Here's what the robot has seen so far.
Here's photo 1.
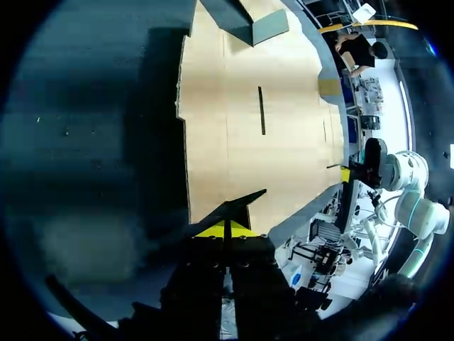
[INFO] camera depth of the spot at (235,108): 100 mm
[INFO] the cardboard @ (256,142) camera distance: 114 mm
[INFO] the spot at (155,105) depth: 71 mm
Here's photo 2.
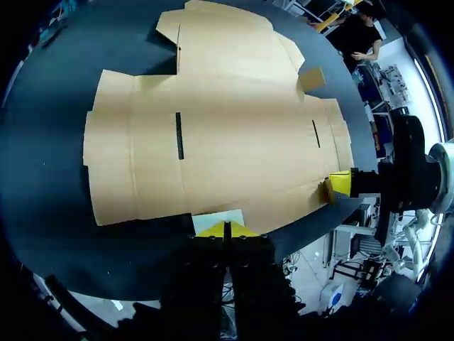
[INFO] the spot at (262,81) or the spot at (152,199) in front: the spot at (152,199)
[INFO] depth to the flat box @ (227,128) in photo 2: 142 mm
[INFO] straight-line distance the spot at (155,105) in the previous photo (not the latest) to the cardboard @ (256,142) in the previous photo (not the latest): 77 mm
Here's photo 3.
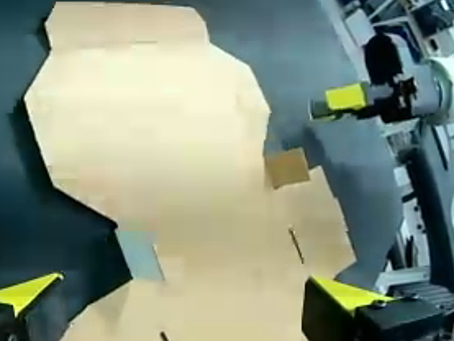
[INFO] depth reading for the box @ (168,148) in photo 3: 278 mm
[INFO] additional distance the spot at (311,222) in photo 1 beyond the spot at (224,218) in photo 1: 1350 mm
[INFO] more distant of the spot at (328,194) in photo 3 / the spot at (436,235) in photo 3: the spot at (436,235) in photo 3
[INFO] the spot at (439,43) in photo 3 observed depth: 3611 mm
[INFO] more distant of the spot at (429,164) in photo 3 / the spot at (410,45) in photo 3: the spot at (410,45) in photo 3
